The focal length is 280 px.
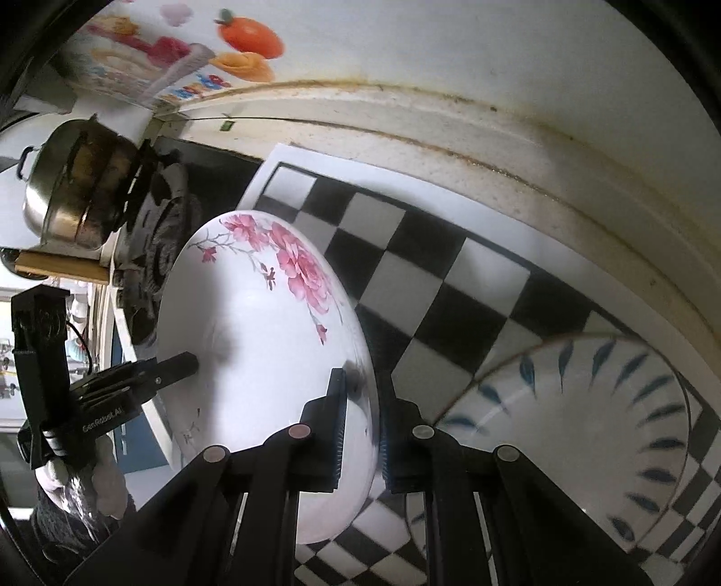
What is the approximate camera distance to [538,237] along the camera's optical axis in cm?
13.6

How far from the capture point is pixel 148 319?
0.985 feet

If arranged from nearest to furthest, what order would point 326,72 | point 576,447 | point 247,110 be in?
1. point 576,447
2. point 326,72
3. point 247,110

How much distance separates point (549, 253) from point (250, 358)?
0.650ft

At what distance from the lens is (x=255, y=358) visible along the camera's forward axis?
0.563 feet

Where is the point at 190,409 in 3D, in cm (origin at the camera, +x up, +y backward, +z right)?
(-8.5, -19.1, -14.0)

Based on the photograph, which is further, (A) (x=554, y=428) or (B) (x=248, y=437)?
(B) (x=248, y=437)

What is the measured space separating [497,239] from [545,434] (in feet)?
0.396

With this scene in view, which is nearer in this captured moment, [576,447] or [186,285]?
[576,447]

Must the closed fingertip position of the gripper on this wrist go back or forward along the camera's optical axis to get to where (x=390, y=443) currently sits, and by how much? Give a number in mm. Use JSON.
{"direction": "back", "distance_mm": 57}

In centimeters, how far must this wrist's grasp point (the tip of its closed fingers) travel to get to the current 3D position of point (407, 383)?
5.2

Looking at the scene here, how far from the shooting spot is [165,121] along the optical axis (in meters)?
0.554

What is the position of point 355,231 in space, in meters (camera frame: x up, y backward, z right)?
(0.054, -0.195, -0.002)

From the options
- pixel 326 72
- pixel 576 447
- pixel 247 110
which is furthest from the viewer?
pixel 247 110

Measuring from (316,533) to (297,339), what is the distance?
4.25 inches

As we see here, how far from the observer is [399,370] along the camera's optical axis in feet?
0.568

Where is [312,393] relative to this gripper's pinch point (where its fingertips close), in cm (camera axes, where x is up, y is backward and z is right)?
(-1.1, -2.0, -2.7)

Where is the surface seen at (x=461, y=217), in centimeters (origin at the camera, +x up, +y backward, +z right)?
(5.5, -16.0, 6.4)

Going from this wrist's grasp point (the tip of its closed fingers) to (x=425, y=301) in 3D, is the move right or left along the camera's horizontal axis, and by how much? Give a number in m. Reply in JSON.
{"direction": "right", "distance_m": 0.040}

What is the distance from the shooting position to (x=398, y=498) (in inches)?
6.50

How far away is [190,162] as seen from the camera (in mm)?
348

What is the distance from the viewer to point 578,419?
116 mm

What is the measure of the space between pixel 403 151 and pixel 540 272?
12.7 centimetres

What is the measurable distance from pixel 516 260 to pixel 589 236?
0.173 feet

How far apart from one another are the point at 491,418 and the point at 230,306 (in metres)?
0.184

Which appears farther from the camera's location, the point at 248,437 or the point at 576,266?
the point at 248,437

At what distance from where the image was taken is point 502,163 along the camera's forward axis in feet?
0.459
